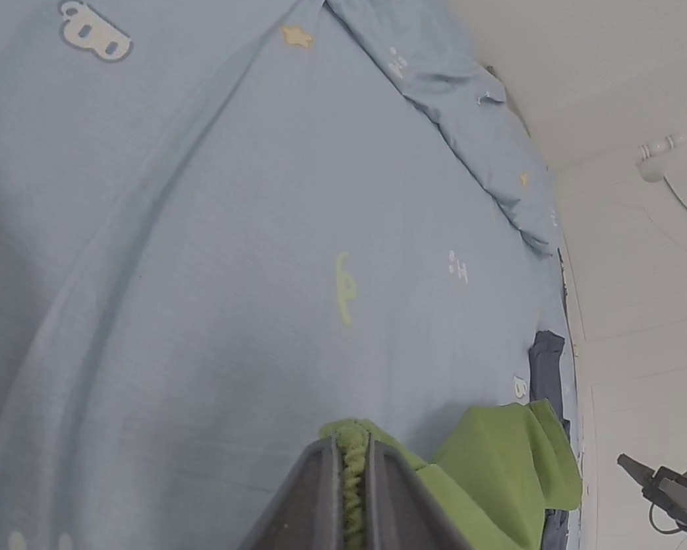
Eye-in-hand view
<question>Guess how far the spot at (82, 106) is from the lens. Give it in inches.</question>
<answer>It's 5.2 in away.</answer>
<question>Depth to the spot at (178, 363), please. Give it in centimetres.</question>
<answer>The depth is 14.5 cm.</answer>
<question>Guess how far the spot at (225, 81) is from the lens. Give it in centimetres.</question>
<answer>I'd estimate 20.2 cm.</answer>
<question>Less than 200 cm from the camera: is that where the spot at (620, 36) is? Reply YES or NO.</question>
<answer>YES</answer>
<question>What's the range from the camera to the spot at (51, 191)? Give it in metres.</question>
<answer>0.117 m, roughly.</answer>
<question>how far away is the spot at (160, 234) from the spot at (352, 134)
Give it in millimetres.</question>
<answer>About 209 mm, straight-line.</answer>
